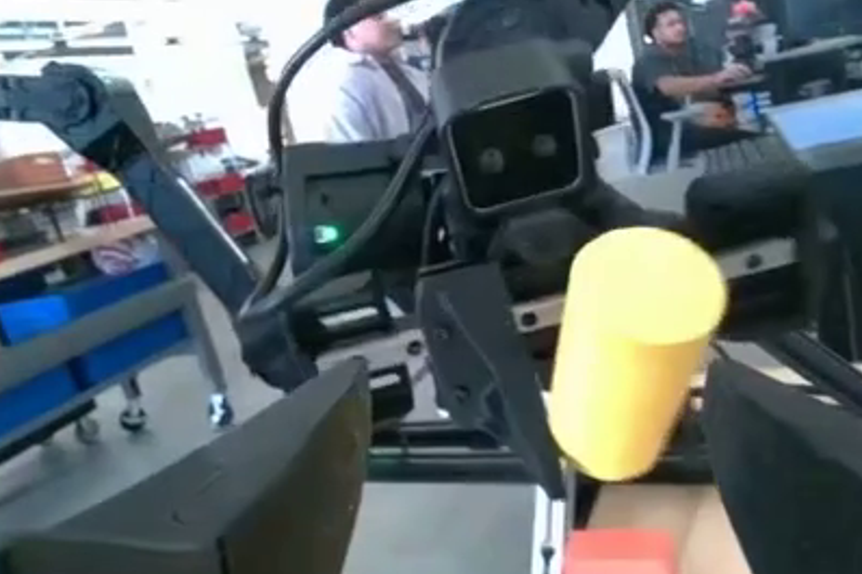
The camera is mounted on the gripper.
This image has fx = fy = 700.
Estimate depth: the yellow cylinder at x=646, y=287. Measure in cm. Format: JSON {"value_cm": 12.7}
Estimate depth: the red bar block at x=622, y=559. Measure in cm. Format: JSON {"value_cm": 40.3}
the yellow cylinder at x=646, y=287 how wide
Measure in cm. Format: JSON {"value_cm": 2.6}
